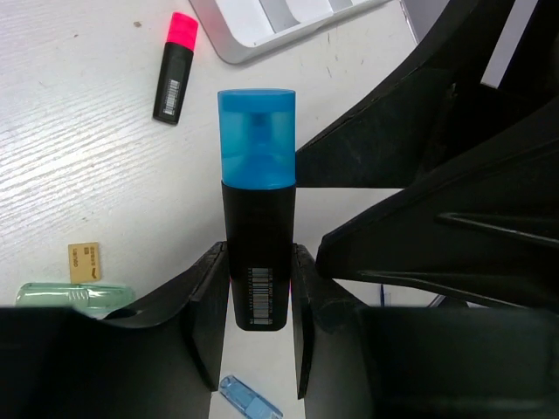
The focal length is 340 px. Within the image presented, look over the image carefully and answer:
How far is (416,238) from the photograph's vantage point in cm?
9.6

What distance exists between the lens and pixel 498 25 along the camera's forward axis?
0.127m

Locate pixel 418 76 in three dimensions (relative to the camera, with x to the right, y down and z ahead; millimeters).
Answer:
(57, -53, 133)

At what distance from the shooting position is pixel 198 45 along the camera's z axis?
34.8 cm

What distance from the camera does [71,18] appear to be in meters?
0.291

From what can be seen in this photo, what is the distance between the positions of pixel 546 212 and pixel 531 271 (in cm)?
2.1

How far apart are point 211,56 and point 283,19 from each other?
91mm

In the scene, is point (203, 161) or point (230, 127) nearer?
point (230, 127)

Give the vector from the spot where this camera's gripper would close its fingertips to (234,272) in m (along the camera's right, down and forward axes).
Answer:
(-0.010, 0.008, -0.010)

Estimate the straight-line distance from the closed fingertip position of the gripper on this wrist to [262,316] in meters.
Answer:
0.029

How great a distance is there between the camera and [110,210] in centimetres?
30.3

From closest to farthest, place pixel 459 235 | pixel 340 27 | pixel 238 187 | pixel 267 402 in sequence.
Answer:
pixel 459 235 < pixel 238 187 < pixel 267 402 < pixel 340 27

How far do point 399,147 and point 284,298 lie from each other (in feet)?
0.270

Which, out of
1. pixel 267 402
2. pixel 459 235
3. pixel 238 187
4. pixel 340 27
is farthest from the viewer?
pixel 340 27

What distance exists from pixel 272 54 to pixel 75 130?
22.5 cm

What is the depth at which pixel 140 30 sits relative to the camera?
32.0 centimetres

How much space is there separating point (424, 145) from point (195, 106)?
25.5cm

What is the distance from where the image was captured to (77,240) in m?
0.289

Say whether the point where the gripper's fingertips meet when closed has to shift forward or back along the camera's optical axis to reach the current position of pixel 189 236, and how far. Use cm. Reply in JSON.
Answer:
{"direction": "forward", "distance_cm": 18.9}

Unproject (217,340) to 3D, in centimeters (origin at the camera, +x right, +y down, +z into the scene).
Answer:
(-1.7, 3.9, 10.6)

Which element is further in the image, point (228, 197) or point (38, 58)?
point (38, 58)

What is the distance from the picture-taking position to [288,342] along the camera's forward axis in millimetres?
393

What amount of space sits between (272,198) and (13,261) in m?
0.254

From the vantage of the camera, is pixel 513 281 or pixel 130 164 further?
pixel 130 164

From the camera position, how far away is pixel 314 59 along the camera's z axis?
42.2 centimetres

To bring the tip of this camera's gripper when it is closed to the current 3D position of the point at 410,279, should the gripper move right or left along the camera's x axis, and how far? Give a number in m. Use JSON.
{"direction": "right", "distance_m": 0.047}

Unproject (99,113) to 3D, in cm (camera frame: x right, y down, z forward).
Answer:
(-15.4, -8.8, 30.1)
